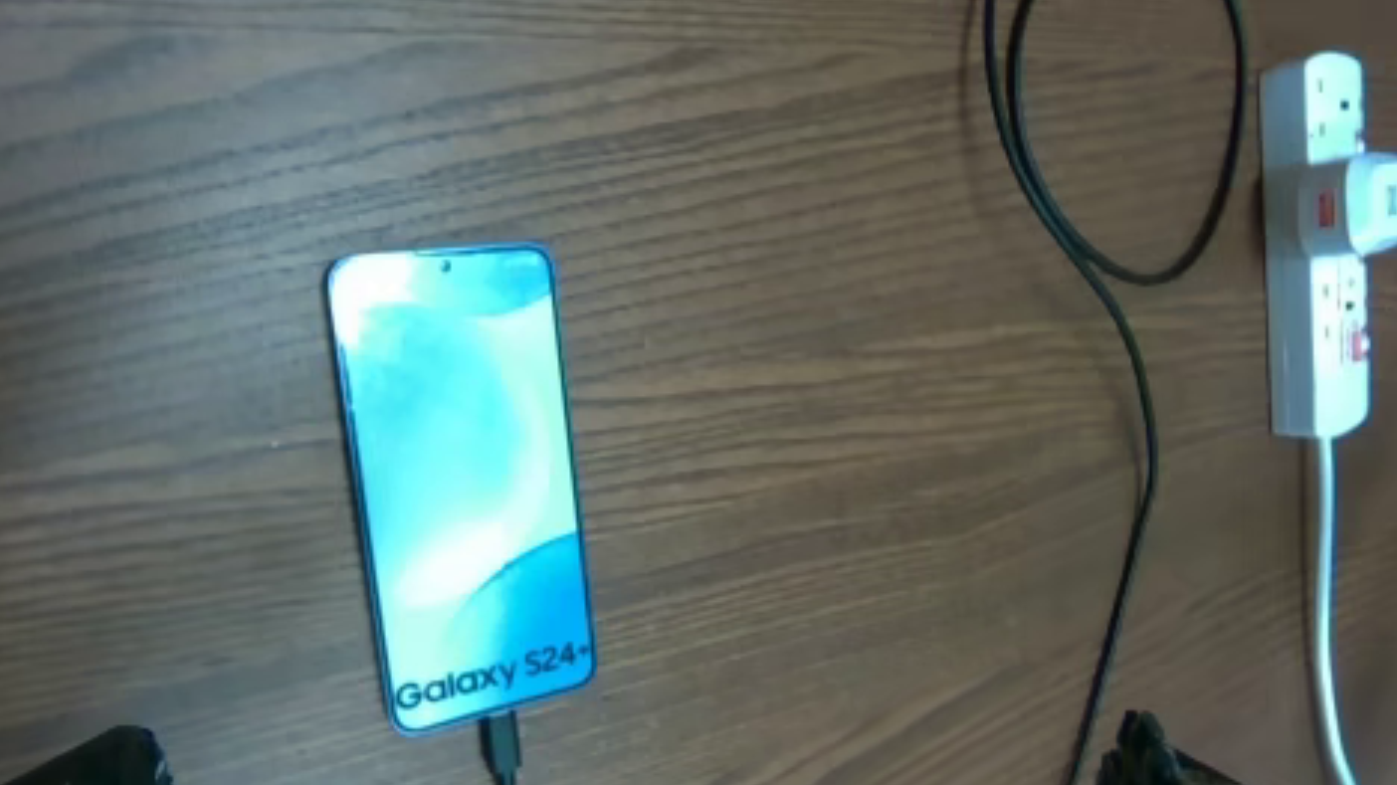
Prompt: To wedge a folded napkin into the gap between the socket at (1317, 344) and the phone, which side of the socket should it go against, from the camera's view: right or left?
Response: left

Prompt: If someone pokes the right side of the socket from the camera's perspective, does it slide farther or closer with respect to the phone?
Response: closer

Prompt: In the OpenGL convention, where the camera looks down the negative z axis, which object has the more negative z value, the socket or the phone?
Response: the socket

Prompt: To focus on the phone instead of the socket, should a photographer set the lens nearer or farther?
Response: nearer

